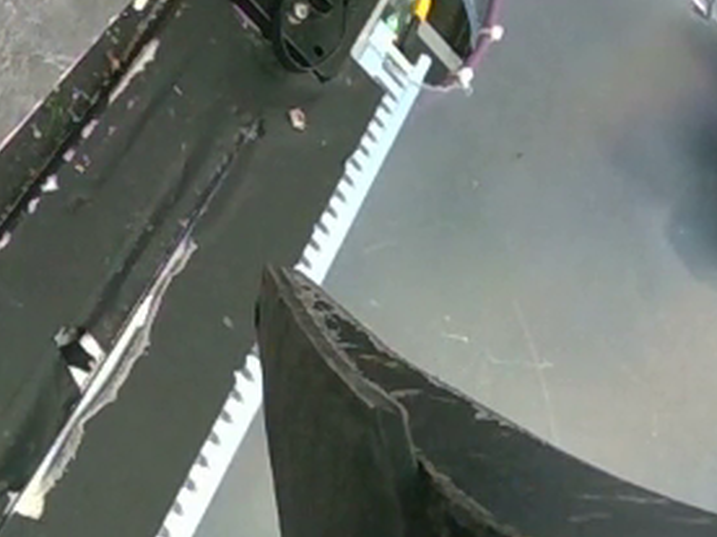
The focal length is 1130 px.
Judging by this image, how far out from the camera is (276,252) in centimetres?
49.9

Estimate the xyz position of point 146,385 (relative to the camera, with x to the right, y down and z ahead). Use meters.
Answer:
(-0.082, 0.045, 0.432)

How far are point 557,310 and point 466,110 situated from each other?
0.378ft

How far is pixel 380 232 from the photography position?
0.550 metres

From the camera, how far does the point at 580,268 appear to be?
2.156 feet

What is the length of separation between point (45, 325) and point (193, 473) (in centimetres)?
8.2

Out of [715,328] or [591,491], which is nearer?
[591,491]

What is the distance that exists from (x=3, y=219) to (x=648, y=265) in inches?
16.50

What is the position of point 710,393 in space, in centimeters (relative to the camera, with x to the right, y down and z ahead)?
(19.5, 6.9, 71.4)

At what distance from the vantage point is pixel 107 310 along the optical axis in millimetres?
429

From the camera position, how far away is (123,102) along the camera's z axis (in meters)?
0.462

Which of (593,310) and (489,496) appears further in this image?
(593,310)

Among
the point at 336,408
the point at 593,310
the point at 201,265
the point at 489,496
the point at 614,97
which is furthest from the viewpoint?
the point at 614,97

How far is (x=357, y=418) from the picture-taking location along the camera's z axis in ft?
0.320

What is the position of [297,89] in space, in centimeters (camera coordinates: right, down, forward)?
(-3.0, -8.5, 53.6)

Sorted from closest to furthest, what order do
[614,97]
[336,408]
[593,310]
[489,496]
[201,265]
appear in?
[489,496] → [336,408] → [201,265] → [593,310] → [614,97]

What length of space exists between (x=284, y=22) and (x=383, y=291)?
13.4 centimetres

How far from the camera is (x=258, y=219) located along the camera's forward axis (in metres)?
0.496

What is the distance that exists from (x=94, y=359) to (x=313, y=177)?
6.07 inches

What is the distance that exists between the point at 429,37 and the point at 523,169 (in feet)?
0.295

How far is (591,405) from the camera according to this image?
0.630 m

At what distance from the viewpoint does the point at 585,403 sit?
2.061 ft

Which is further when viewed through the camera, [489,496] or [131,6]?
[131,6]
